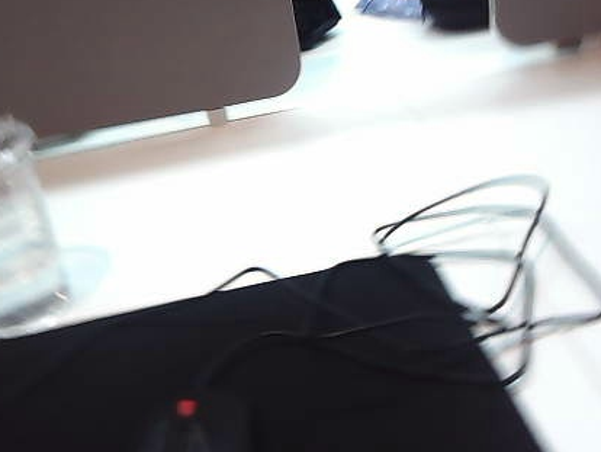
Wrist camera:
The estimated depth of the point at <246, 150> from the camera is 0.64 m.
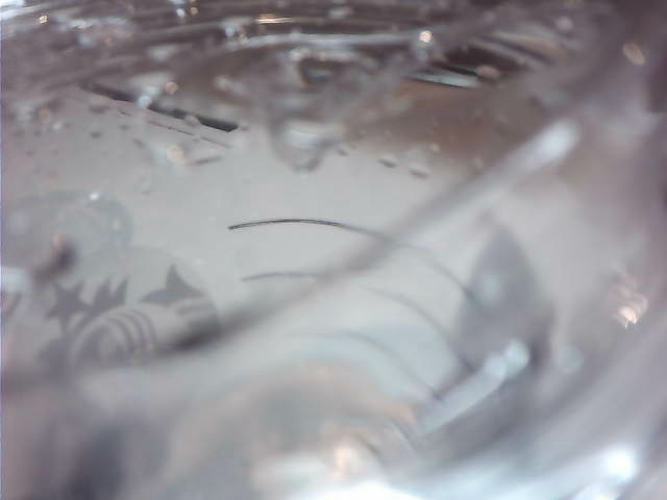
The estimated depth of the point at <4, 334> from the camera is 0.19 m.
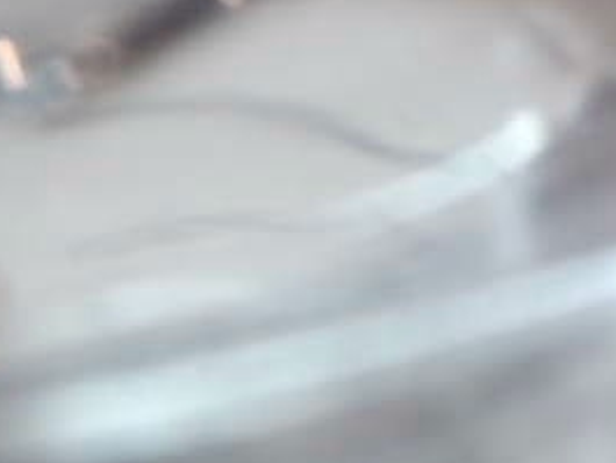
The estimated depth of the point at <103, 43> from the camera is 0.27 m.
